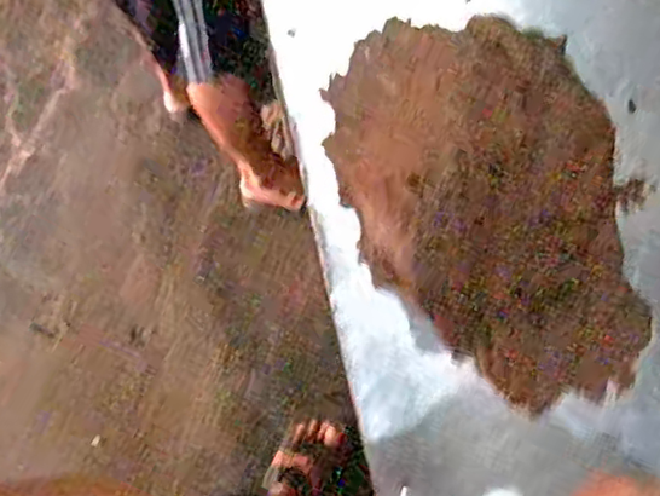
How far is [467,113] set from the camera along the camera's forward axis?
566 mm

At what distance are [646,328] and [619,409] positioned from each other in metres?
0.066

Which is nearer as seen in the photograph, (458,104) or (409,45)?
(458,104)

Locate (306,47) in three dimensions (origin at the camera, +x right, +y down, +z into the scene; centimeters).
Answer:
(-1.8, -17.5, 68.5)

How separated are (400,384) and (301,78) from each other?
28.4cm

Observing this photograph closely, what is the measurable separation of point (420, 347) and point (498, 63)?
0.741 feet

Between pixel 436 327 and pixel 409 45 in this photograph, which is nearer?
pixel 436 327

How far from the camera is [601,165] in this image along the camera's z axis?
1.923 feet

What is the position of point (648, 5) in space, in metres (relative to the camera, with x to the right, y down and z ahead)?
(0.294, -0.221, 0.686)

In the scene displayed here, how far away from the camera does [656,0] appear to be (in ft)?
2.255

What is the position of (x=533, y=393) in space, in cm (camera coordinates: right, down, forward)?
(15.5, 11.0, 55.0)

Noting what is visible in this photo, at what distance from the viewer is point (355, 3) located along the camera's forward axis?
690mm

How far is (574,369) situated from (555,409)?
3.4cm

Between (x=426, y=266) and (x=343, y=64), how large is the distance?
0.684ft

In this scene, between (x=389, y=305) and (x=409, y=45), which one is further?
(x=409, y=45)

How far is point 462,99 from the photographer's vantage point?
0.566 meters

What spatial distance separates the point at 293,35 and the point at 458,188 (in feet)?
0.776

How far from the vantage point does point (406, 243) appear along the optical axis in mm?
570

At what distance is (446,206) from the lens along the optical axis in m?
0.558

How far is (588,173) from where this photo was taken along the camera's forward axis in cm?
57.9

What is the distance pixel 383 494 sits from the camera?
532 mm
